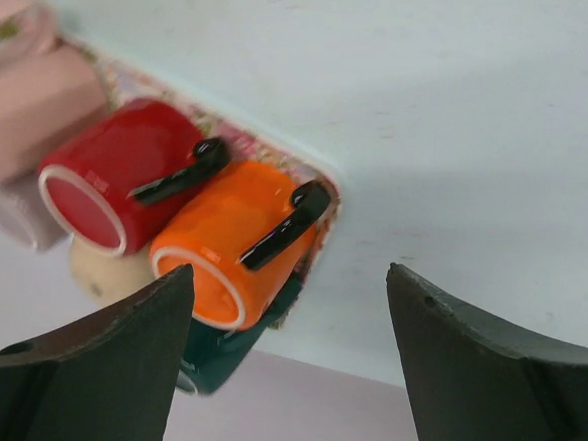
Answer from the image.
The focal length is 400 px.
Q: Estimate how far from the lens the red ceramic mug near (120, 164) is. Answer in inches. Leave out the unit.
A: 9.3
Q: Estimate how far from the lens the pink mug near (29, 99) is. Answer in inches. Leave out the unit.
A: 10.5
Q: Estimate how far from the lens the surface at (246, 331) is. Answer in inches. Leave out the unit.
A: 11.6
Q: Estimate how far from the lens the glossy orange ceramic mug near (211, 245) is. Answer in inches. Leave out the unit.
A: 8.8
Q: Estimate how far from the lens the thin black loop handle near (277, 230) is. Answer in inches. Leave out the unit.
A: 8.7
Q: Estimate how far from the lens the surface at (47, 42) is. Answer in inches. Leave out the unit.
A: 10.9
